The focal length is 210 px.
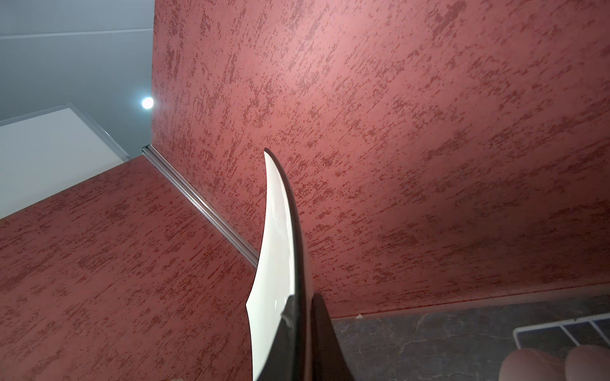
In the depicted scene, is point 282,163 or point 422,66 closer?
point 422,66

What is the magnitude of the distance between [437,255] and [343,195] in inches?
9.34

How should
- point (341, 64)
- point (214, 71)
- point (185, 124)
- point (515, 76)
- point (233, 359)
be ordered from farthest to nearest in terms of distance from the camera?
point (233, 359) → point (185, 124) → point (214, 71) → point (341, 64) → point (515, 76)

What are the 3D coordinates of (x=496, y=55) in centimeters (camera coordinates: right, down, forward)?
(25.0, -15.6, 27.4)

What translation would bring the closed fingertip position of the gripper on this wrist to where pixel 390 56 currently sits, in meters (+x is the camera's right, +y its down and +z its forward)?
(0.136, -0.233, 0.229)

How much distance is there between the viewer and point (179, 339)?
0.637m

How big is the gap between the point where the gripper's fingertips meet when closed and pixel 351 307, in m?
0.749

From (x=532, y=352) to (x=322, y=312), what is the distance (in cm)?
31.5

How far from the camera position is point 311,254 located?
2.253 ft

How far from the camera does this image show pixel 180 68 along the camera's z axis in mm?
530

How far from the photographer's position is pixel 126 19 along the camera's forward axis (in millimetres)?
1500

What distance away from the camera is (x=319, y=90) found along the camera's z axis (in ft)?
1.307

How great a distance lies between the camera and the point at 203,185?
0.788 metres

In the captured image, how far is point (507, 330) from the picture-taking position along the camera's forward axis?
0.391 metres

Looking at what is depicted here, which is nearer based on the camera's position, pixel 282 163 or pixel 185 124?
pixel 282 163

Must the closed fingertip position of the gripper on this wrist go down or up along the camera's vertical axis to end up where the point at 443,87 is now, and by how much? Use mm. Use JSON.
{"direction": "up", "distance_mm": 185}

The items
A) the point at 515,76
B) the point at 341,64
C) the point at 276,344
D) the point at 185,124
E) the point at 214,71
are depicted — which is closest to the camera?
the point at 276,344

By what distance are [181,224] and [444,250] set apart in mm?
807

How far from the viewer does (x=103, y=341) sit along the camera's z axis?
55.4 centimetres

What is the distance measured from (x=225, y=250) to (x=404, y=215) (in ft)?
2.151

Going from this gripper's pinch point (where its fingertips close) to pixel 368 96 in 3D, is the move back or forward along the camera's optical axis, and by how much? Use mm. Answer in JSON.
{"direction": "forward", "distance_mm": 271}

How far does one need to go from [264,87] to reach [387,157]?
11.05 inches

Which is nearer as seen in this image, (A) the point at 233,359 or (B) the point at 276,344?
(B) the point at 276,344

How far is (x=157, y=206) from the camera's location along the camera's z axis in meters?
0.765

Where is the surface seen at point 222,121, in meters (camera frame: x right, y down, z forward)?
(-0.206, -0.155, 0.557)

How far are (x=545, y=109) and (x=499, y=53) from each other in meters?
0.092

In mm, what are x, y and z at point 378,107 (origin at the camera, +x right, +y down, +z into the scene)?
(132, -125, 367)
